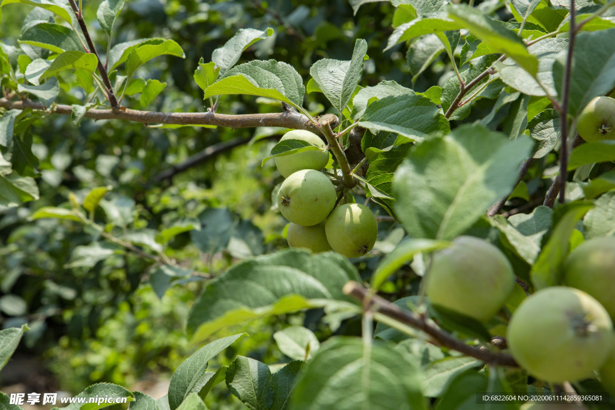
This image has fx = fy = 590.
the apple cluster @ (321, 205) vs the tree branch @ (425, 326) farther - The apple cluster
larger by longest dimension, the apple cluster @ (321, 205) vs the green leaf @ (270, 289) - The apple cluster
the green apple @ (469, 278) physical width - 43mm
